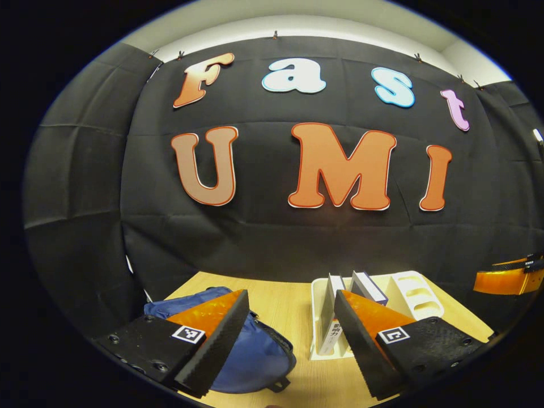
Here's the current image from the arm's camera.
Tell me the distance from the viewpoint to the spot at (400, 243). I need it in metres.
0.627 metres or so.
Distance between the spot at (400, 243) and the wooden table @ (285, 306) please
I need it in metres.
It comes to 0.566 metres.
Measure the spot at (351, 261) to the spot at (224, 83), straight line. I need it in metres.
roughly 0.988 metres
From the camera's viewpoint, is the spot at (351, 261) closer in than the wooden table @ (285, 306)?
no
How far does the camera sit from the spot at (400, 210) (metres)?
Roughly 0.593 metres from the viewpoint.
